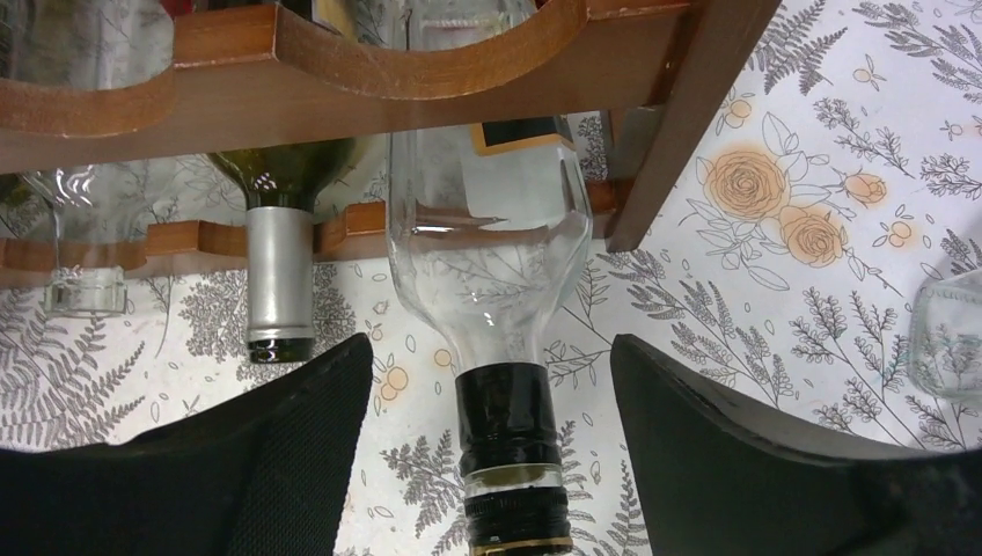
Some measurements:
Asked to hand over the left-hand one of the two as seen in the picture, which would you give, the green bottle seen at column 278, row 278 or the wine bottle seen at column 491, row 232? the green bottle
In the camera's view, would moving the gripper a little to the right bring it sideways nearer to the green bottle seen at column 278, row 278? no
